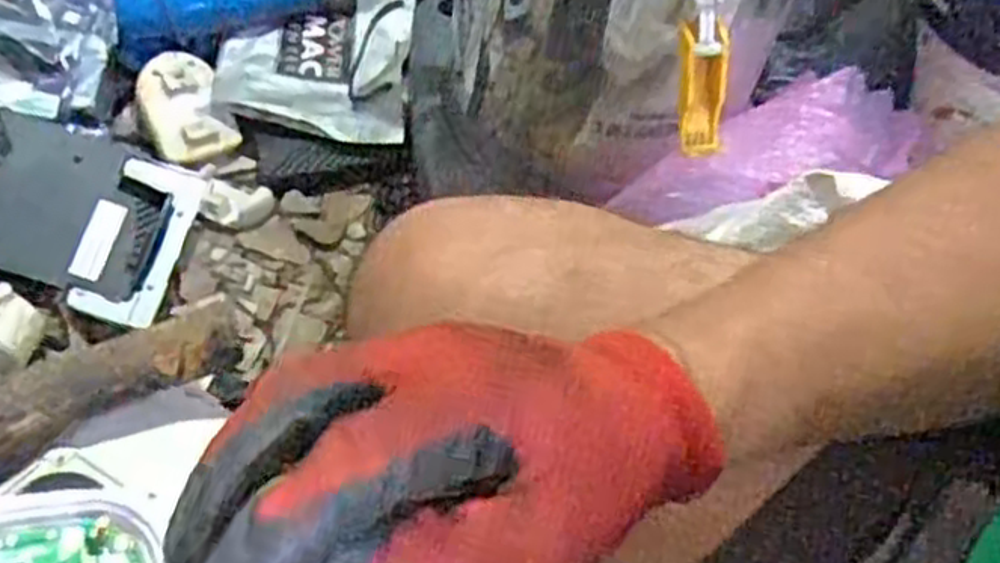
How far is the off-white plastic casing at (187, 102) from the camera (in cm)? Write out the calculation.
Edge pixels: (159, 54), (206, 164)
Physical size: about 12.2 cm
Size in the image = sqrt((206 - 159)^2 + (164 - 54)^2) = 120 px
Focal length: about 990 px
Distance = focal length * physical size / size in the image = 990 * 12.2 / 120 = 100.7 cm
